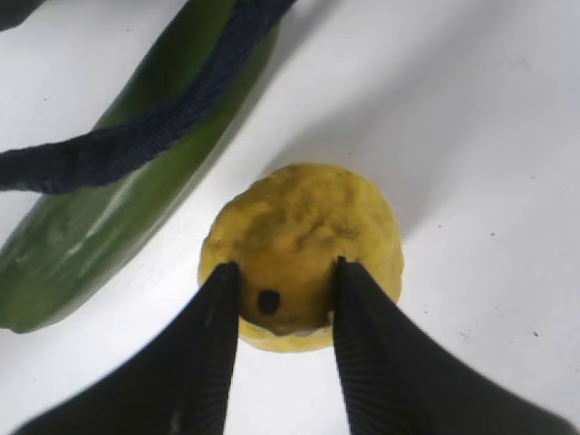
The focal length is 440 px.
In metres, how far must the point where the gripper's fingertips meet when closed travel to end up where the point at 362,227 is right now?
0.036

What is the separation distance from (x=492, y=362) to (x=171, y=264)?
16.4 centimetres

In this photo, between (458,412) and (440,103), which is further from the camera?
(440,103)

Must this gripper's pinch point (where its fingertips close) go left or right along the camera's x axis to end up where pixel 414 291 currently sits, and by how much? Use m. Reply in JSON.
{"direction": "right", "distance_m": 0.060}

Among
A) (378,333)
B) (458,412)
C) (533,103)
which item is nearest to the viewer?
(458,412)

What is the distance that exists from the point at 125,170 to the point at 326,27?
107 millimetres

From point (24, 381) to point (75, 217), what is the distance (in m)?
0.129

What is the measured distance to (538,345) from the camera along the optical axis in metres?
0.217

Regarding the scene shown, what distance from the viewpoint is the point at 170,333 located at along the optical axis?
0.084 metres

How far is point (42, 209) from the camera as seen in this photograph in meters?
0.167

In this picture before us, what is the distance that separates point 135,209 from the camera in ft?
0.545

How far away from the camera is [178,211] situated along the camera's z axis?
21.2cm

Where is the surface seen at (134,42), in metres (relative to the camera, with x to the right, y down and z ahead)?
(-0.069, -0.070, 0.197)

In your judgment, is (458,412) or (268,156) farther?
(268,156)

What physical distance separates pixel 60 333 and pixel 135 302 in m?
0.044

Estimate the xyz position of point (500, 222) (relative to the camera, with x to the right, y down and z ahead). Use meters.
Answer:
(0.096, 0.010, 0.205)

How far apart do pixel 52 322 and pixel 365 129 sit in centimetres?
15.4

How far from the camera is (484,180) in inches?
7.94

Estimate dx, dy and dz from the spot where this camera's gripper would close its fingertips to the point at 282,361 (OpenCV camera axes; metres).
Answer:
(-0.004, 0.055, 0.104)

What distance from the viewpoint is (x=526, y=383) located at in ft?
0.726

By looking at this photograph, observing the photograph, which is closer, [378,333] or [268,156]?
[378,333]

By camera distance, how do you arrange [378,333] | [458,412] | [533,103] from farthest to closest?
[533,103], [378,333], [458,412]

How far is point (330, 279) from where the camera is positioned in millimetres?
116

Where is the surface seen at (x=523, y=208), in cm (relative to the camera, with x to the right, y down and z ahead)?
(10.5, 0.3, 20.3)

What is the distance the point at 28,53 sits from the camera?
0.202 m

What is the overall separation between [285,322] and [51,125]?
0.524 feet

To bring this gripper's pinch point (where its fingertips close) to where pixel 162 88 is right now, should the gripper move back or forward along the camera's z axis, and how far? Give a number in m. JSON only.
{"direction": "forward", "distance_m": 0.043}
